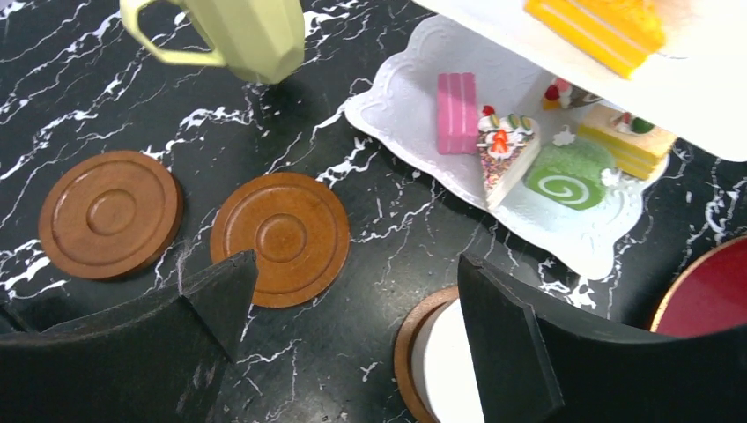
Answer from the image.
If the image is turned a quarter turn counterclockwise, does the mug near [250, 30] end up lower or higher than the green swirl pastry? Format: JSON
Answer: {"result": "lower"}
Suppose the picture were reflected as in a mirror. Where would the mug sit relative to the gripper, left or right? Format: JSON
Answer: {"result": "right"}
Does a band rising from the image's bottom edge touch the mug before it touches the green swirl pastry? Format: JSON
Answer: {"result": "no"}
To push the green swirl pastry off the farther of the photo's left and right edges, which side of it do I poke, right or left? Format: JSON
Answer: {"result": "right"}
